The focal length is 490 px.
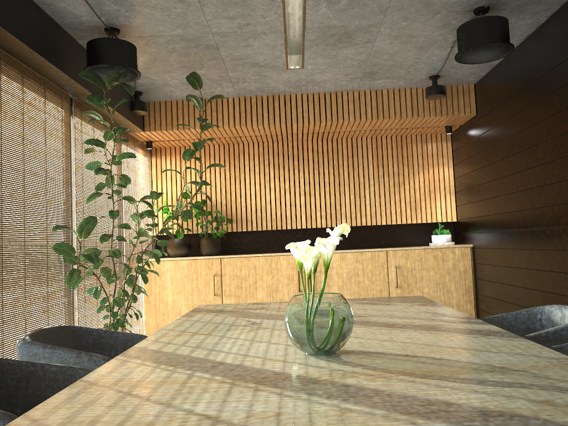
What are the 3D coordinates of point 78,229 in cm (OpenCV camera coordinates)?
(-195, 16, 467)

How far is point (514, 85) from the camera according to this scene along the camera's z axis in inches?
221

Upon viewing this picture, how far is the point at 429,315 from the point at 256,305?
1418 mm

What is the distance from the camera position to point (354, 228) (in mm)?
8077

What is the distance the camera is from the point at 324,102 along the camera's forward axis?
7.12 meters

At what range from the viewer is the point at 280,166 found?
26.2ft

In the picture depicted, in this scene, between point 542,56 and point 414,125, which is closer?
point 542,56

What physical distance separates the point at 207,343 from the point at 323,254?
78 cm

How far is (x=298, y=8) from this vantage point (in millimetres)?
3125

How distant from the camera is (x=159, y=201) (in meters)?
7.99

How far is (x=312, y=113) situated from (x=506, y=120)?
248 centimetres

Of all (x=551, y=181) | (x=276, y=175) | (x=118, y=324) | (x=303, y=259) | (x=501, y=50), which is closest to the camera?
(x=303, y=259)

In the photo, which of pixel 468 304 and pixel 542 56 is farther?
pixel 468 304

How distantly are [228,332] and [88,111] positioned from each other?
12.0 feet

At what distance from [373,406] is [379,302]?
2.35m

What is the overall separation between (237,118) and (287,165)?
4.59 ft

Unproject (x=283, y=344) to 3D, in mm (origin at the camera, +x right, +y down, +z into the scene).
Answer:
(-4, 611, 2291)

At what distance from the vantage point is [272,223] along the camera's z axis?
792 cm

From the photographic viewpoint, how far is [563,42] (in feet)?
15.0

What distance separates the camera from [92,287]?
5253mm

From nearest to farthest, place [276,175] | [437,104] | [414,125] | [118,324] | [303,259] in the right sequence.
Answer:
[303,259]
[118,324]
[437,104]
[414,125]
[276,175]

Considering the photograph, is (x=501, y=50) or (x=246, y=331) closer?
(x=246, y=331)

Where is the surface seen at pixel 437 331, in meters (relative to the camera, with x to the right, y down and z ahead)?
(0.76, 0.58, 2.42)
